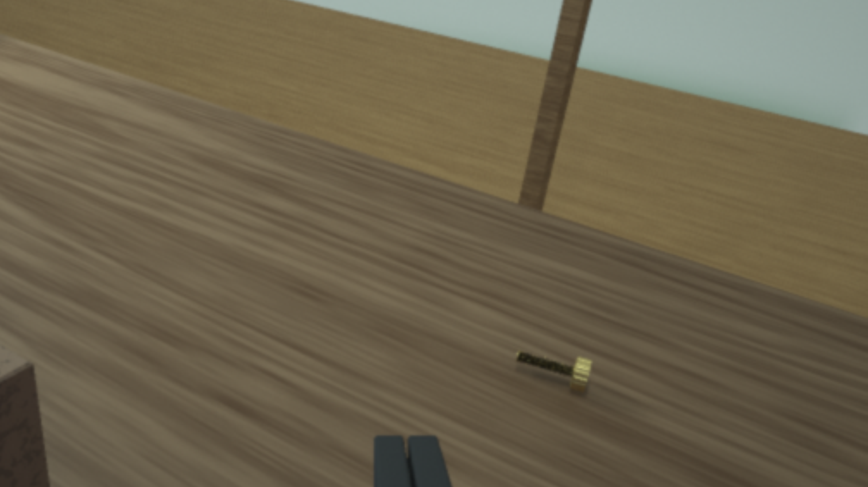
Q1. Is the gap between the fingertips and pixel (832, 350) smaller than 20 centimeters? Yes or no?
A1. No

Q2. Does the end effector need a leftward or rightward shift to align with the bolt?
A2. Right

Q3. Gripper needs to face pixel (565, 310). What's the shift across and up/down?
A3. 9.5 centimeters right, 0.6 centimeters up

